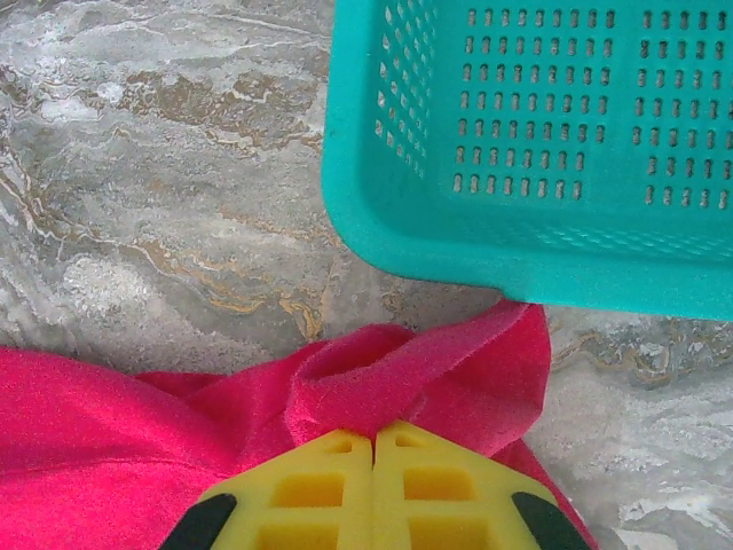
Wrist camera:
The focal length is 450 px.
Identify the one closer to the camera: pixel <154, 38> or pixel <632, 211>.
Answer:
Pixel <632, 211>
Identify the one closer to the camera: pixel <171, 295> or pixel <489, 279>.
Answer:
Pixel <489, 279>
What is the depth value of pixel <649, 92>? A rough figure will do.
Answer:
Approximately 23cm
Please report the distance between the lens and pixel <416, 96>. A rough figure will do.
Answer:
Approximately 21cm
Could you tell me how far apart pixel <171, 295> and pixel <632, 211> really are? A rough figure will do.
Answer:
Approximately 26cm
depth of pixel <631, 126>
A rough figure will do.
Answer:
Approximately 23cm
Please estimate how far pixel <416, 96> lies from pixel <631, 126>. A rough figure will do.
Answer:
Approximately 12cm
